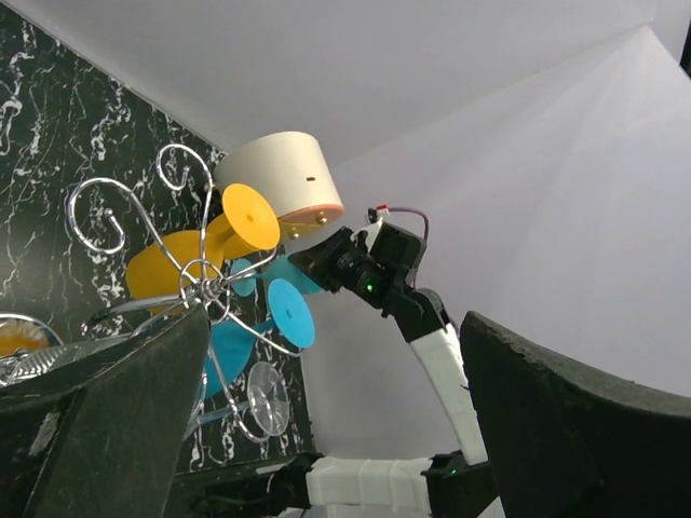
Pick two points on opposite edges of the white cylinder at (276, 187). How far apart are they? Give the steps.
Physical size ≈ 18.6 cm
Endpoints: (257, 139), (293, 228)
Size in the image = √((293 - 257)² + (228 - 139)²) = 96 px
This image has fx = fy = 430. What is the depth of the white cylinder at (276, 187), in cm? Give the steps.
Distance = focal length · physical size / size in the image = 430 · 18.6 / 96 = 83.3 cm
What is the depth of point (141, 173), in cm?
77.3
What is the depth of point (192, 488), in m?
0.64
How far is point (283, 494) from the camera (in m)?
0.66
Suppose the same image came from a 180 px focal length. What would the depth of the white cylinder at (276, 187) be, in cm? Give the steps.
Distance = focal length · physical size / size in the image = 180 · 18.6 / 96 = 34.9 cm
